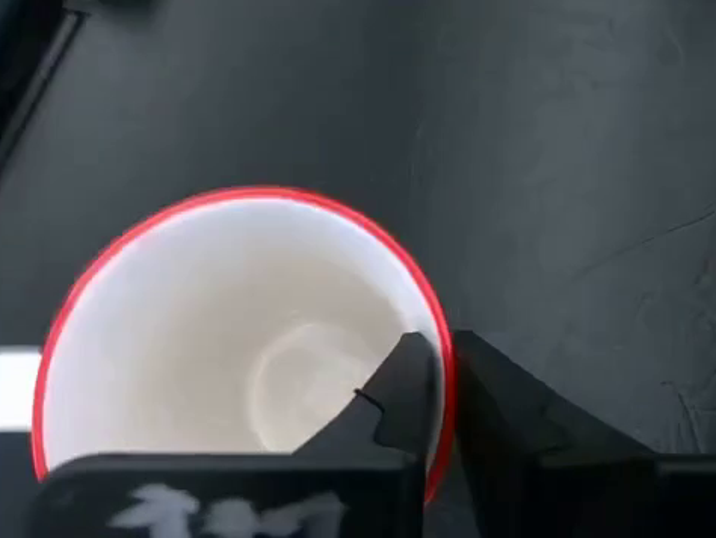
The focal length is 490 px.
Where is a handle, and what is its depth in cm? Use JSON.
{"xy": [9, 389], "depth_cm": 19.7}
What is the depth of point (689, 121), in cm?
20.7
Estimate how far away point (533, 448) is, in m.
0.059
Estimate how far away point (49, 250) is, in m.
0.211
